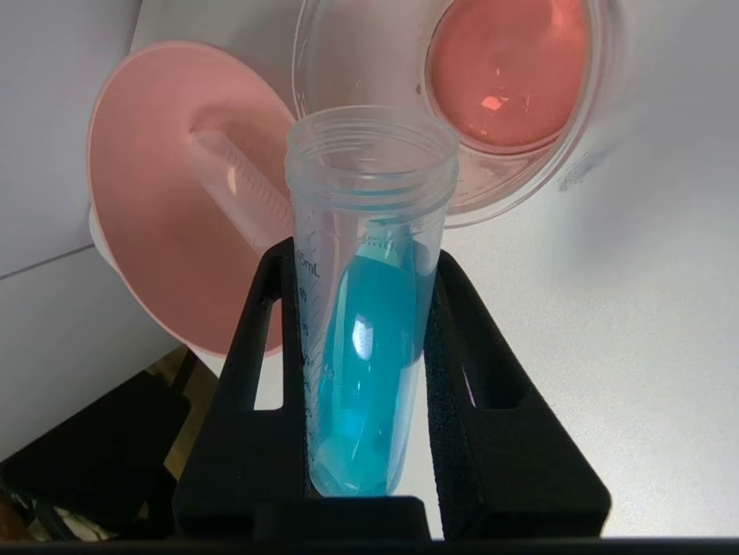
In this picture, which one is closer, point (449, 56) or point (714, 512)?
point (449, 56)

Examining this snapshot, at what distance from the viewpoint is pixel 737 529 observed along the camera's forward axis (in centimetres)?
24.6

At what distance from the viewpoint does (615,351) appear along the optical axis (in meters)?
0.241

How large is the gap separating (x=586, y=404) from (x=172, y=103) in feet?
0.846

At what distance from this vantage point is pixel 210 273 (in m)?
0.285

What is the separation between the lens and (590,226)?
0.741 ft

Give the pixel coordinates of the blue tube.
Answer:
(367,323)

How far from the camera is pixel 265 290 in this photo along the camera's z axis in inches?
4.35

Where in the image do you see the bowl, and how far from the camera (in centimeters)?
[159, 255], 27.5 centimeters

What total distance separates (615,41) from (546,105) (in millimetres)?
31

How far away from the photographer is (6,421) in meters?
0.489

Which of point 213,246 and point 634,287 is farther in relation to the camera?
point 213,246

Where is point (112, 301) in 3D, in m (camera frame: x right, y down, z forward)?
(-0.277, 0.026, 0.506)

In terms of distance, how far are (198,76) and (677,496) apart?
0.304 m

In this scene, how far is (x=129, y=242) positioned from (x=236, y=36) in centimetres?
12.8

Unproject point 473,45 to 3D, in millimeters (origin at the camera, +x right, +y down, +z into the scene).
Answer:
(44, -99, 216)

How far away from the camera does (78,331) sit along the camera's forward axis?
0.489 m

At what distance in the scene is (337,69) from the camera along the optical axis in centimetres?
24.8

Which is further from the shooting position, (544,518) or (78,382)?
(78,382)

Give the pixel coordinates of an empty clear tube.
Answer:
(236,192)
